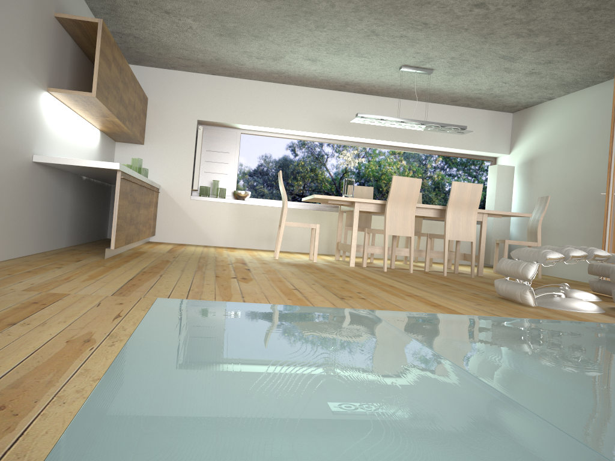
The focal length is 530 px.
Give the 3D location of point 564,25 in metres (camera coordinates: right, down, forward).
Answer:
(2.36, -1.74, 4.90)

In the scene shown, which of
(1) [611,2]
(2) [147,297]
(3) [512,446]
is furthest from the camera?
(1) [611,2]

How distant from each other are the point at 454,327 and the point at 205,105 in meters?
5.90

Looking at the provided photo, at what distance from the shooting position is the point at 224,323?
2.20 m

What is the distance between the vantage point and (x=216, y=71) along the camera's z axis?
7.42 metres

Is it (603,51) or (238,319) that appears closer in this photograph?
(238,319)

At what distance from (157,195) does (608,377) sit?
6423 mm

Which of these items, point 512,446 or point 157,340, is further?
point 157,340

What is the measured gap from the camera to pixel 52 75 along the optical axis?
448cm

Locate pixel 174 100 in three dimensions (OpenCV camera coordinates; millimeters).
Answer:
(-1889, -1619, 7558)

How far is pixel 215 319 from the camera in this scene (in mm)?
2269

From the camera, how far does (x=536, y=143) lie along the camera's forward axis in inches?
306

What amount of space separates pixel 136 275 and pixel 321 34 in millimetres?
3375

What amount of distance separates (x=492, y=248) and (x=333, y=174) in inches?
105

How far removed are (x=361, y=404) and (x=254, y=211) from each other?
6.50 m

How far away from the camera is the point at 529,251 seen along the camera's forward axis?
3825 mm

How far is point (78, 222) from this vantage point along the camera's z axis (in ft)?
18.9

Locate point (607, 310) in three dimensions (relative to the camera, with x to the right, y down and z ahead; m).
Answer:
(2.13, 0.68, 3.77)

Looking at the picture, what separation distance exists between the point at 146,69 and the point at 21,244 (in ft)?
13.4

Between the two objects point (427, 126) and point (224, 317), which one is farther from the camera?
point (427, 126)

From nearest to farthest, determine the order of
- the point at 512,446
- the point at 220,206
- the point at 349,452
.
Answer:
1. the point at 349,452
2. the point at 512,446
3. the point at 220,206

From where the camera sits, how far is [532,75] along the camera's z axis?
6440mm

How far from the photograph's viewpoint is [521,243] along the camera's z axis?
6486mm
